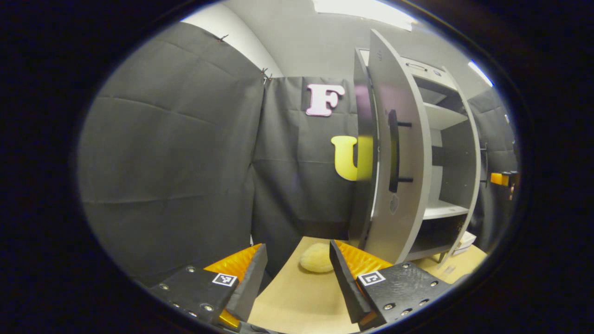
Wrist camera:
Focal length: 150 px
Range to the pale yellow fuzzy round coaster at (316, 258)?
approximately 0.543 meters

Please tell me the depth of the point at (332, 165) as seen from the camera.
approximately 0.909 meters

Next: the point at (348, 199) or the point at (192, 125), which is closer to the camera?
the point at (192, 125)

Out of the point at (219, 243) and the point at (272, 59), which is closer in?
the point at (219, 243)

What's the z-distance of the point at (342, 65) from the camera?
approximately 2.244 meters

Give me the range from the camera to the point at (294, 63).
approximately 2.404 meters

